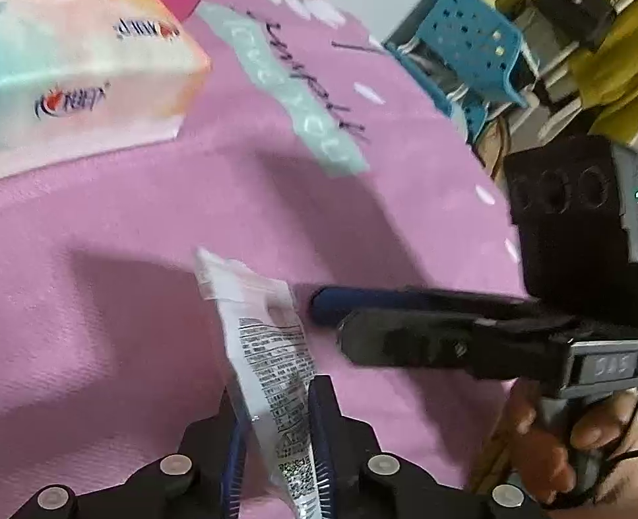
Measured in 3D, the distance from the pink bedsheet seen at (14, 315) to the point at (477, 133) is 108 cm.
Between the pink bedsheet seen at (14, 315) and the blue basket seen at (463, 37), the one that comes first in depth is the pink bedsheet.
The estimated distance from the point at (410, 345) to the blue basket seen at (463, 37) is 78 cm.
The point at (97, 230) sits 14 cm from the camera.
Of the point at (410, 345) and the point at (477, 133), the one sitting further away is the point at (477, 133).
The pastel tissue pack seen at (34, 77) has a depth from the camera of 9 cm.
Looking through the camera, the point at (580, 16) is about 71 cm away.
